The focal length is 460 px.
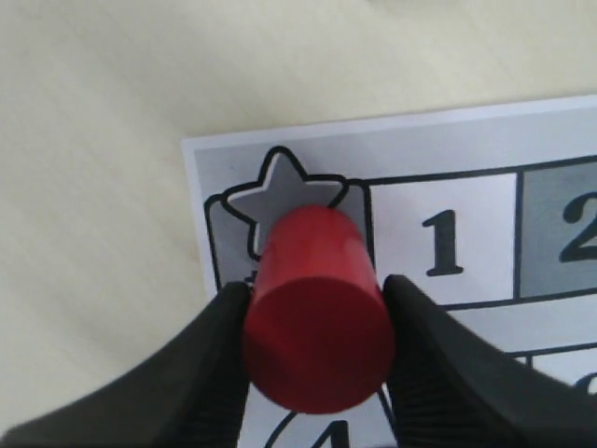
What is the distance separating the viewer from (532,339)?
159mm

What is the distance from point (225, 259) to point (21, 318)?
0.237ft

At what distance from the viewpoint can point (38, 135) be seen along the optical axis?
14.1 centimetres

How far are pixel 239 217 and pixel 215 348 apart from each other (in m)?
0.064

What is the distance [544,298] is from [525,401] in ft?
0.335

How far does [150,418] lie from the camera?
64 millimetres

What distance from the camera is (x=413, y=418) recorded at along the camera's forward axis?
9.8 cm

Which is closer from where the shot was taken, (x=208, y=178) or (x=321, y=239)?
(x=321, y=239)

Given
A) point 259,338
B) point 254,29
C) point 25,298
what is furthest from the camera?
point 25,298

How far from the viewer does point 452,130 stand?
140 millimetres

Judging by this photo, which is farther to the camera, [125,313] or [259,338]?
[125,313]

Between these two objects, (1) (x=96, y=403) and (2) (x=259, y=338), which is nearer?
(1) (x=96, y=403)

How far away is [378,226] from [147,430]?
0.101 meters

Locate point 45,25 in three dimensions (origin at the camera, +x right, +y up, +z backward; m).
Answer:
(-0.072, 0.052, -0.133)

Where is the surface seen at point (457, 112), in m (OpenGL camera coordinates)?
(0.048, 0.028, -0.138)

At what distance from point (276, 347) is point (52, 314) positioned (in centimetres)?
9.5

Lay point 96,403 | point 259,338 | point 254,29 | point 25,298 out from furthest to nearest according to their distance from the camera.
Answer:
point 25,298 > point 254,29 > point 259,338 > point 96,403

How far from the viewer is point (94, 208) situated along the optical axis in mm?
147

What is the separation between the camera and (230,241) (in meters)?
0.149

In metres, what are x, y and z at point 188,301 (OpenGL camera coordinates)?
(-0.037, -0.032, -0.155)

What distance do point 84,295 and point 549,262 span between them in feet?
0.504

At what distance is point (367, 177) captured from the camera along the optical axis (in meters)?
0.144

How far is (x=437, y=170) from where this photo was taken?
0.143 m
